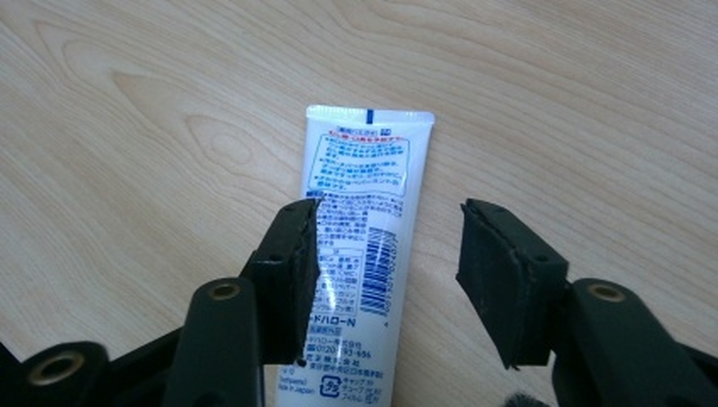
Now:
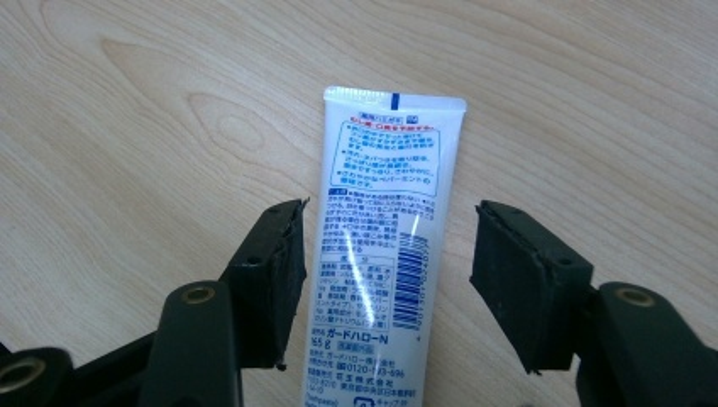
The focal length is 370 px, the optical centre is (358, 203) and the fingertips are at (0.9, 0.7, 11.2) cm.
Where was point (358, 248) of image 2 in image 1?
[330, 241]
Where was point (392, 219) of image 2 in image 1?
[362, 216]
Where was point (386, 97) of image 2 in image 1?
[362, 113]
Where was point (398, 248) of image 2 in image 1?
[367, 241]
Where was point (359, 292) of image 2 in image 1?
[330, 280]
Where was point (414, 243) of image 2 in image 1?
[381, 236]
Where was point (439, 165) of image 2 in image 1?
[407, 169]
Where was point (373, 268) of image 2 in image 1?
[343, 259]
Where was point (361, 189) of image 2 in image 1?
[335, 191]
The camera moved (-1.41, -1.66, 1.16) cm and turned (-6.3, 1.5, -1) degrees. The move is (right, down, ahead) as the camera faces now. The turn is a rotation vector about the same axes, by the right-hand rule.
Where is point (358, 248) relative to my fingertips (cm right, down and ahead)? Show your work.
Match in image 1: (330, 241)
Lens distortion: small
With the camera's turn undone = (330, 241) rotated by (6.3, -1.5, 1) degrees = (320, 200)
Disparity in y = 200 - 248 = -48 px
Pixels from centre = 200 - 203 = -3 px
Depth = (focal length * move down - pixels from centre * move ahead) / disparity = (370 * (-1.66) - (-3) * 1.16) / (-48) = (-614.2 - (-3.48)) / (-48) = -610.72 / (-48) = 12.7 cm
Right of the camera = (x - centre x) * depth / focal length = (358 - 358) * 12.7 / 370 = 0.0 cm
Down from the camera = (y - centre y) * depth / focal length = (248 - 203) * 12.7 / 370 = 1.5 cm
From the fingertips = (right, down, depth) - fingertips = (0.0, 1.5, 12.7) - (0.9, 0.7, 11.2) = (-0.9, 0.8, 1.5) cm
Between the fingers? maybe
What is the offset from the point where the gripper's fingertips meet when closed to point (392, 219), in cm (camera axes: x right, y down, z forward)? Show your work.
Match in image 1: (362, 216)
Lens distortion: small
With the camera's turn undone = (362, 216) rotated by (6.3, -1.5, 1) degrees = (352, 175)
Disparity in y = 175 - 219 = -44 px
Pixels from centre = 175 - 203 = -28 px
Depth = (focal length * move down - pixels from centre * move ahead) / disparity = (370 * (-1.66) - (-28) * 1.16) / (-44) = (-614.2 - (-32.48)) / (-44) = -581.72 / (-44) = 13.2 cm
Right of the camera = (x - centre x) * depth / focal length = (392 - 358) * 13.2 / 370 = 1.2 cm
Down from the camera = (y - centre y) * depth / focal length = (219 - 203) * 13.2 / 370 = 0.6 cm
From the fingertips = (right, down, depth) - fingertips = (1.2, 0.6, 13.2) - (0.9, 0.7, 11.2) = (0.3, -0.1, 2.0) cm
Between the fingers? no
